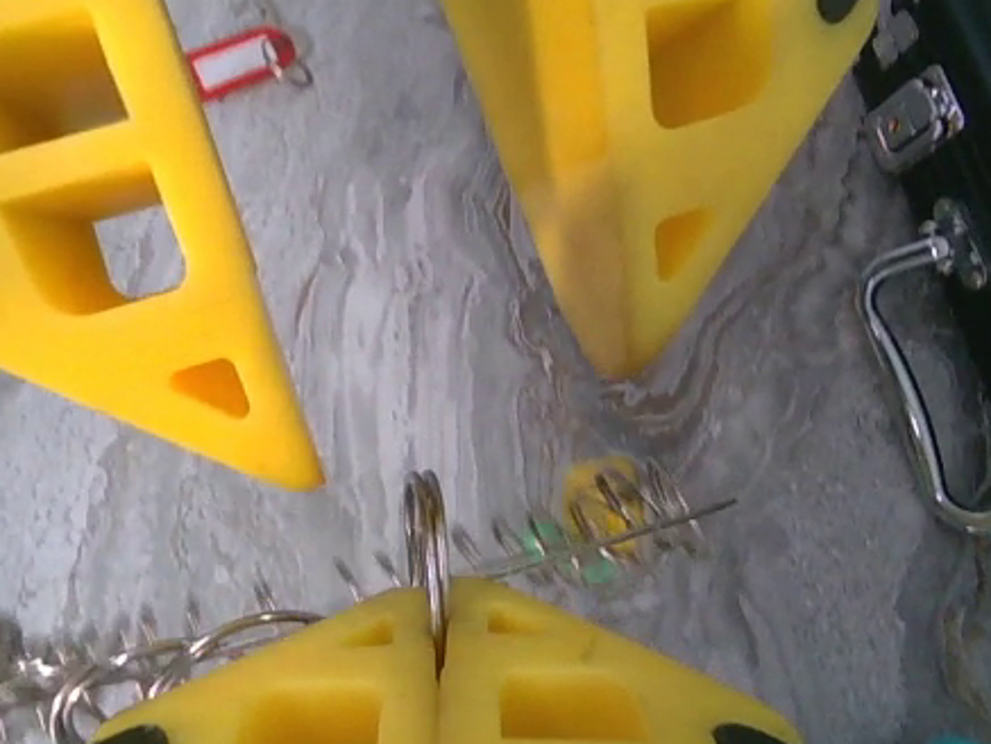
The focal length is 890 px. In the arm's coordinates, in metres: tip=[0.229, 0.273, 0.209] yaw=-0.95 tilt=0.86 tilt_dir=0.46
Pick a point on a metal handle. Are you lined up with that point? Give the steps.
Metal handle: pixel (933, 252)
Where the gripper would land if lowered vertically: (327, 656)
Offset right in the image ≈ 0.213 m
Offset up in the image ≈ 0.131 m
Image right, in the arm's axes = (cos(yaw), sin(yaw)) = (cos(-0.95), sin(-0.95)) = (0.582, -0.813)
Image up, in the arm's axes = (-sin(yaw), cos(yaw)) = (0.813, 0.582)
Move = offset right × image right + offset up × image up = 0.213 × (0.582, -0.813) + 0.131 × (0.813, 0.582) = (0.230, -0.097) m
Target = tip + move = (0.229, 0.273) + (0.230, -0.097) = (0.459, 0.176) m
Length of the move = √(0.230² + (-0.097)²) = 0.250 m
Lined up (within 0.02 m)? 0.250 ≥ 0.02, so no
